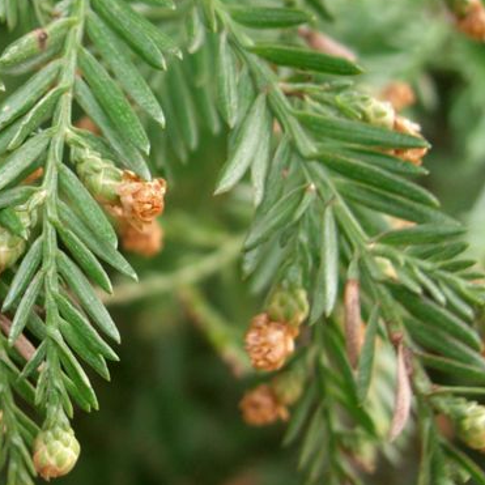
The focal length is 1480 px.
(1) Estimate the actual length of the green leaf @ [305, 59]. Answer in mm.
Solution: about 13 millimeters
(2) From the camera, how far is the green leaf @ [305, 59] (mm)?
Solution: about 169 millimeters
